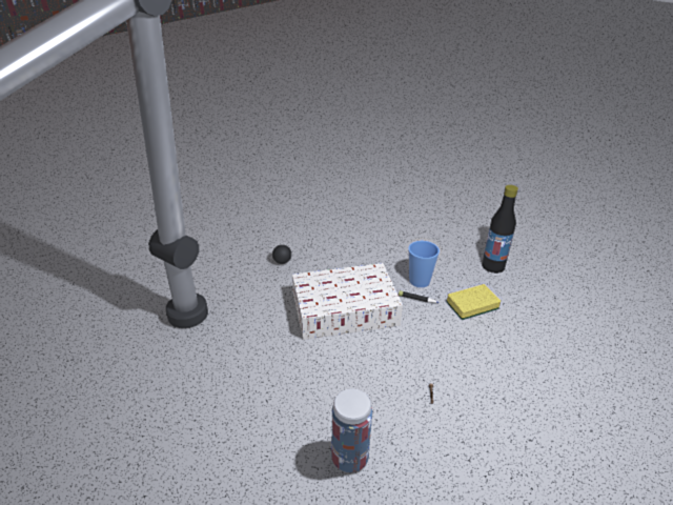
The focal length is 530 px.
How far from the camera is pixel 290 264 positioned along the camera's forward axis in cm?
136.0

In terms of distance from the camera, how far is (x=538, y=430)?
962mm

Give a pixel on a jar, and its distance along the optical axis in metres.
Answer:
(350, 430), 0.817 metres

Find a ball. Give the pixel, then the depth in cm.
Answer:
(282, 254), 132.7 cm

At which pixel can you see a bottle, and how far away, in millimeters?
(501, 233), 1268 millimeters

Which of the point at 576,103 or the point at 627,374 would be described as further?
the point at 576,103

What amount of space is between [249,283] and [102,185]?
2.379 ft

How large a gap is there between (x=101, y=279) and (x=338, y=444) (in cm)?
77.8

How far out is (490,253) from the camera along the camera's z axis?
51.70 inches

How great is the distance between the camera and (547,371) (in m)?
1.076

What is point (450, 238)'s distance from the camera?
1465mm

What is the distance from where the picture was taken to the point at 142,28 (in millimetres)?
837

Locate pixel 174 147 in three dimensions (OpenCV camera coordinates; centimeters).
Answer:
(-29.9, -19.3, 96.7)

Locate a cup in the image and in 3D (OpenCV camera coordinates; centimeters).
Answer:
(422, 265), at (20.2, 3.1, 123.9)

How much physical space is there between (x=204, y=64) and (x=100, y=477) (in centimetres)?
232.0

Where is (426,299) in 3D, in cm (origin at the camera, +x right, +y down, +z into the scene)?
(21.2, 11.0, 123.8)

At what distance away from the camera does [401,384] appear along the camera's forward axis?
1.045 m

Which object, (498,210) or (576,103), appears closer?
(498,210)

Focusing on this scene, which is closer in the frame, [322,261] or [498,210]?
[498,210]

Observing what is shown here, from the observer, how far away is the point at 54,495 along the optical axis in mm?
854

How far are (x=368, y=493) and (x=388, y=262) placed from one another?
63.5cm
